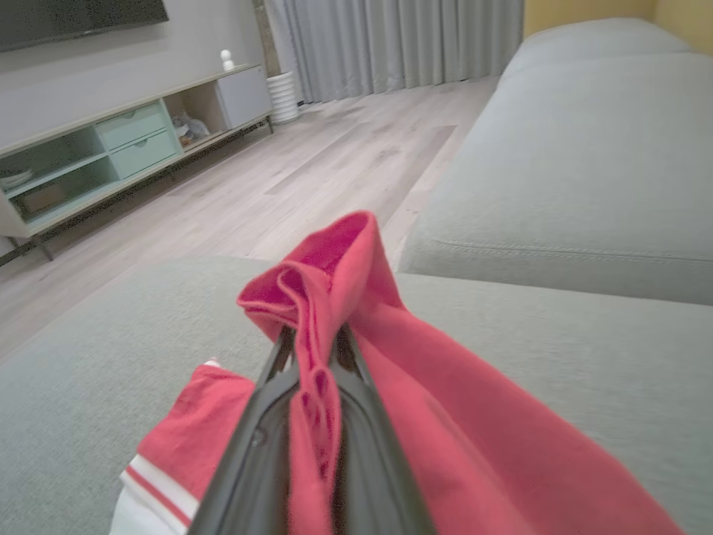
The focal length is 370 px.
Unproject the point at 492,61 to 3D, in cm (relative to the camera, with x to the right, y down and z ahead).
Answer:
(104.8, -160.0, 310.0)

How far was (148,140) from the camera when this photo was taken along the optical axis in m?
1.942

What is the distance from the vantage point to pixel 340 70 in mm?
3543

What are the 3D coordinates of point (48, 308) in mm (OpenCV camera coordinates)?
(-1114, 144, 1183)

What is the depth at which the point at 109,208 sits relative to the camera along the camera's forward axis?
2.086 m

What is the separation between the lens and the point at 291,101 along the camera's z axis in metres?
3.136

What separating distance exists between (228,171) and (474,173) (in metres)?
1.960

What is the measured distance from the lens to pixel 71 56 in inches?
72.00

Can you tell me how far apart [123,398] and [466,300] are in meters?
0.292

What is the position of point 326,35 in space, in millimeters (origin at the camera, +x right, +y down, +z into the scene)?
(-280, -2082, 3424)

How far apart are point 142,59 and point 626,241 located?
2710mm

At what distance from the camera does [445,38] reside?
3133 millimetres

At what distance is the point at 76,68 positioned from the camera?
6.094 feet

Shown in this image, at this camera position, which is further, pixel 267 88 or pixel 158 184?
pixel 267 88

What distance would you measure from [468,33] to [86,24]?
2.633 meters

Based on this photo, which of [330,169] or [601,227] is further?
[330,169]

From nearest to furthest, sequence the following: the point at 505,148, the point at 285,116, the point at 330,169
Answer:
the point at 505,148, the point at 330,169, the point at 285,116

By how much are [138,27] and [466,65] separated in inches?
95.22

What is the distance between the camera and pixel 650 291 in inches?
15.59

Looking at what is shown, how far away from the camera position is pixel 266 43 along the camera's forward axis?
2963mm

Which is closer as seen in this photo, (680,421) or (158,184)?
(680,421)

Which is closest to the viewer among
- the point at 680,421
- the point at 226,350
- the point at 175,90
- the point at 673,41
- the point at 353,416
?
the point at 353,416

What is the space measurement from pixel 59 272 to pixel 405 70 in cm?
308.1
